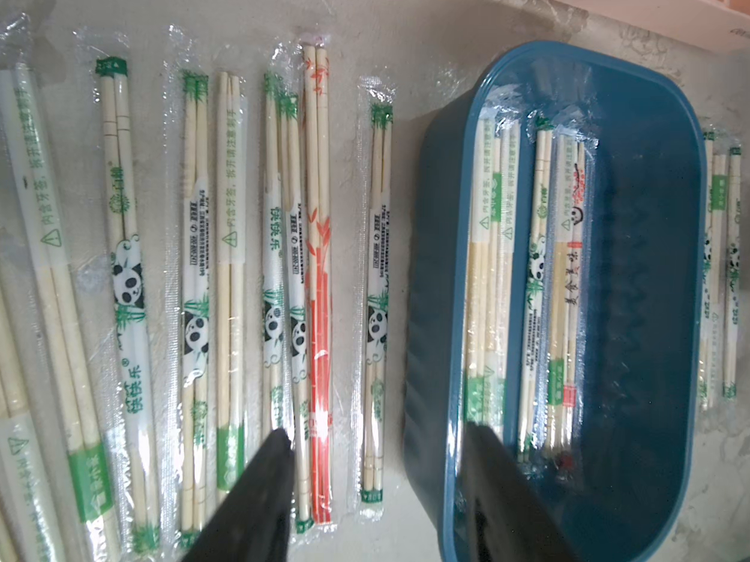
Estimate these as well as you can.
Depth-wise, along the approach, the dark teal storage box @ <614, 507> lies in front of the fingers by 8 centimetres.
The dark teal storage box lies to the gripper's right.
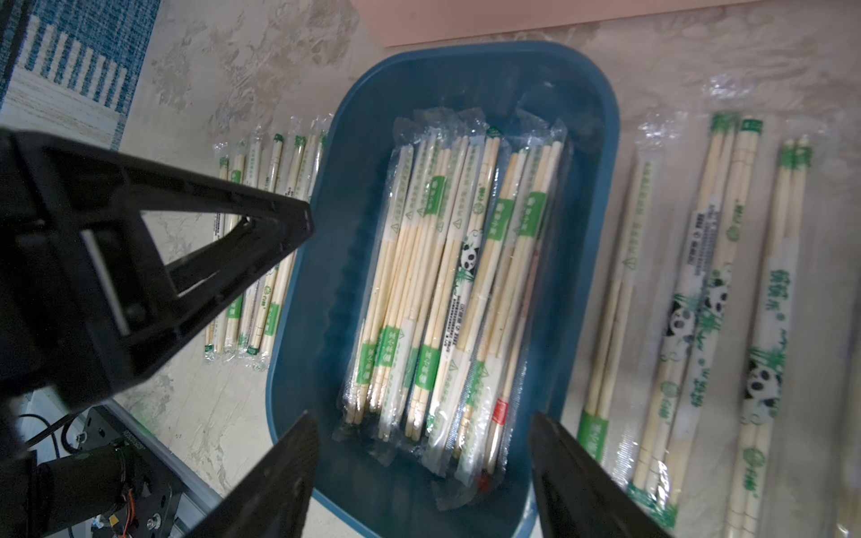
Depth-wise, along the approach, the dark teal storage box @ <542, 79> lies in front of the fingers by 12 centimetres.
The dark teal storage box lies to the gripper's right.
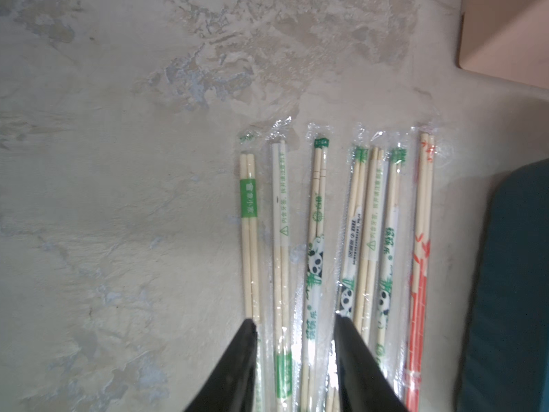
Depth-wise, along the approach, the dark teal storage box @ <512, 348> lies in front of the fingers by 2 centimetres.
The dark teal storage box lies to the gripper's right.
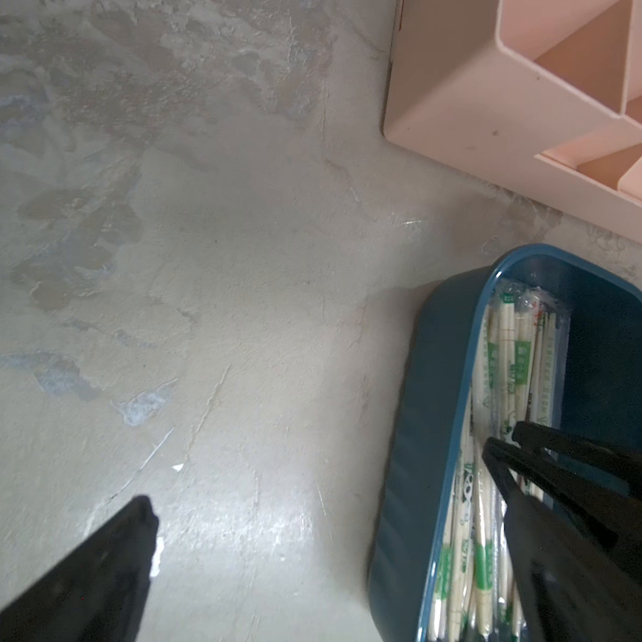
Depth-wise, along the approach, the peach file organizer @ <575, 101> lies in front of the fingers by 12 centimetres.
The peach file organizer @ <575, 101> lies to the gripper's right.
